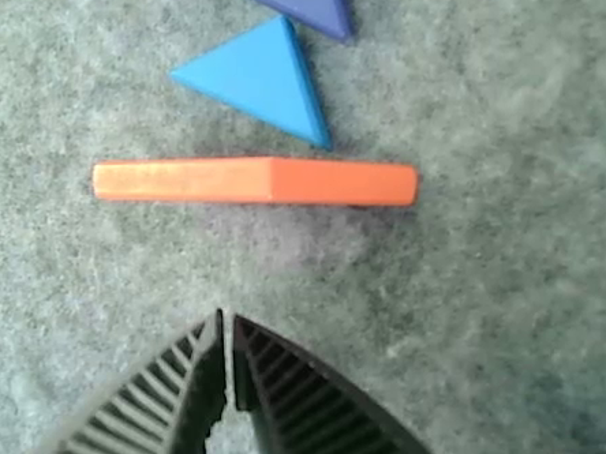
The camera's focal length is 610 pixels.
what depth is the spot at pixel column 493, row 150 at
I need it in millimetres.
135 millimetres

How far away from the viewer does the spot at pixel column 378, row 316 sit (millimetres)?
142 millimetres

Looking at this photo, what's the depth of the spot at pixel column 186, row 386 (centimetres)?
10.4 centimetres

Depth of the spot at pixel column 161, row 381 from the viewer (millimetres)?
106 millimetres

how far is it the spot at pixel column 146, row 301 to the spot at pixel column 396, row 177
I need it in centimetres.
7.3 centimetres

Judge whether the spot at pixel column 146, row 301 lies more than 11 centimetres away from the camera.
yes

